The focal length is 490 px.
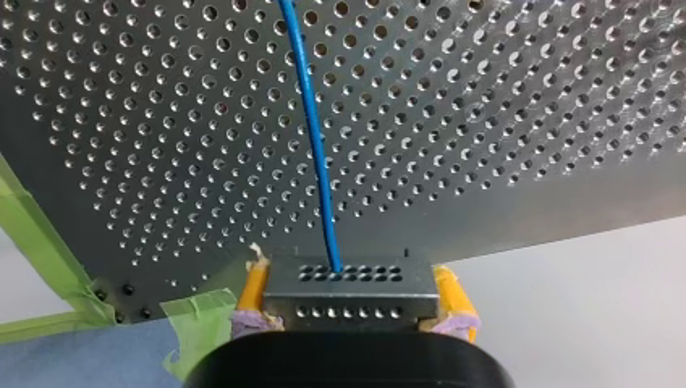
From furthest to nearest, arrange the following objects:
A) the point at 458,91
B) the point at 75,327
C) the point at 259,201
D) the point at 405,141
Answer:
the point at 75,327
the point at 259,201
the point at 405,141
the point at 458,91

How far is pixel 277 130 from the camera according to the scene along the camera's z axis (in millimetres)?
350

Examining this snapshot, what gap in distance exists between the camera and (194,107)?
34.3 centimetres

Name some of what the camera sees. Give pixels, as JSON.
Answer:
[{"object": "connector", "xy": [351, 275]}]

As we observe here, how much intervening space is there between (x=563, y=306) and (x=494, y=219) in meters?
0.13

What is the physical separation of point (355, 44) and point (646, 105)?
20.2cm

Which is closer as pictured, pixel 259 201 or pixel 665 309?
pixel 259 201

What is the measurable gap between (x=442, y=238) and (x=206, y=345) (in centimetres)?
23.9

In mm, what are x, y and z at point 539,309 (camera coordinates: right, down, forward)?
(177, 93, 444)

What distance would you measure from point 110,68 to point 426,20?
211mm

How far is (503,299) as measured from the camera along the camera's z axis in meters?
0.44

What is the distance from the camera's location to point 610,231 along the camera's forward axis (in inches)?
15.47

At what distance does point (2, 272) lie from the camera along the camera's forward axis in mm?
439

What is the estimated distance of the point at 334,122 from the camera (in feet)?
1.13

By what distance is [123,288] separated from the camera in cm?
43.7

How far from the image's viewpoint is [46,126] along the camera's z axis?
355 millimetres

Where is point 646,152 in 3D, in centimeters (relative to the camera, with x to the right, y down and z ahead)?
(21.6, -3.9, 35.1)

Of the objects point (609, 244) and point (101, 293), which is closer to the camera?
point (609, 244)
